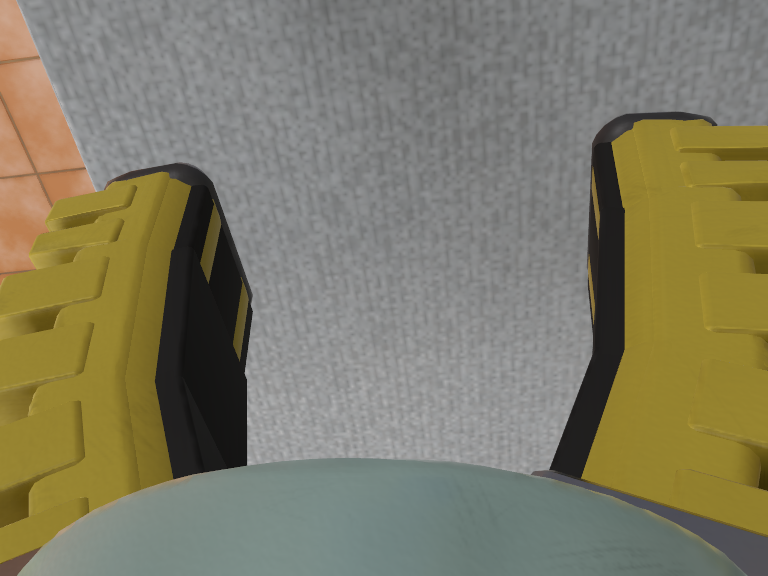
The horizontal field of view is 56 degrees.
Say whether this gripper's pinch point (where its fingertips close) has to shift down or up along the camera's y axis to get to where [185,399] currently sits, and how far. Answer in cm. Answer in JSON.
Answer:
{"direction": "down", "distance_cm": 1.8}

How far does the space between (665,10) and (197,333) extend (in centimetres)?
28.0

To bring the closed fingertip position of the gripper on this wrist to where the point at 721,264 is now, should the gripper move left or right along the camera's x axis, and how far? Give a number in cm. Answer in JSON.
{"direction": "right", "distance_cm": 3.4}

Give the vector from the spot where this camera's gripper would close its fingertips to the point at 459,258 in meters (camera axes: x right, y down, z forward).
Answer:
(0.036, -0.010, 0.261)

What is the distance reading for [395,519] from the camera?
1.70 inches

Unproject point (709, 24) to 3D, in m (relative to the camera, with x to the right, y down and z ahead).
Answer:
(0.137, -0.111, 0.307)

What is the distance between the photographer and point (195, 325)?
0.095m

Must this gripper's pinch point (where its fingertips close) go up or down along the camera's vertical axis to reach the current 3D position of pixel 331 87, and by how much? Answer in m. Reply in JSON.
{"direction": "up", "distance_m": 0.085}

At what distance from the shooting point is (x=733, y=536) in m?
0.055

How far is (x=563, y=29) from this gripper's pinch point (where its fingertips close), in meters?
0.230

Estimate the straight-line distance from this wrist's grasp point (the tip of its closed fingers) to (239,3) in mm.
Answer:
230

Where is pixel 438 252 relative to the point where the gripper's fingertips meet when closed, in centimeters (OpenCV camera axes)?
(2.5, -1.3, 26.0)

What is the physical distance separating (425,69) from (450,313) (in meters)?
0.138

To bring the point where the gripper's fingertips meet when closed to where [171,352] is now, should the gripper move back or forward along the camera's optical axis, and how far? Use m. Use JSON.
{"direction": "back", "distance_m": 0.031}

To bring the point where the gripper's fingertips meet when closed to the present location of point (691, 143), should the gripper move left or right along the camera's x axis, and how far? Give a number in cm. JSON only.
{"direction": "right", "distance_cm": 3.8}

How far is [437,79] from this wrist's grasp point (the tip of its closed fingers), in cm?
22.4

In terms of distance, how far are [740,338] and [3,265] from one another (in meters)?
1.589

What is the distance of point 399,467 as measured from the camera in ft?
0.152

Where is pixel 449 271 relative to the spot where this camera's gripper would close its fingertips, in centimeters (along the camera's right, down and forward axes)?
(3.1, -0.3, 26.6)

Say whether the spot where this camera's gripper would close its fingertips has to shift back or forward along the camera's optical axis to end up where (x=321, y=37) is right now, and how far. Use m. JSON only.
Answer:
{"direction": "forward", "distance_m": 0.196}
